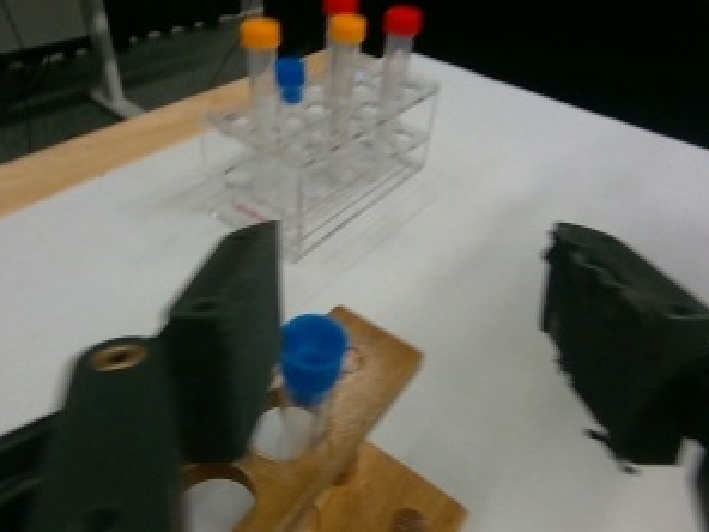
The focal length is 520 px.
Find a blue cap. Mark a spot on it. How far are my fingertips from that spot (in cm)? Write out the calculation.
Where the fingertips would meet: pixel (410, 279), depth ≈ 11.4 cm
Blue cap: pixel (314, 341), depth ≈ 12.2 cm
Forward = object depth - fingertip depth = 12.2 - 11.4 = 0.8 cm
Right of the fingertips ≈ -2.2 cm
Down from the fingertips ≈ 1.5 cm
Distance = sqrt(forward^2 + right^2 + down^2) = sqrt(0.8^2 + (-2.2)^2 + 1.5^2) = 2.8 cm
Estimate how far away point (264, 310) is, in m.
0.088
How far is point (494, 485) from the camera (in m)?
0.223
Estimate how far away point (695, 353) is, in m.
0.067
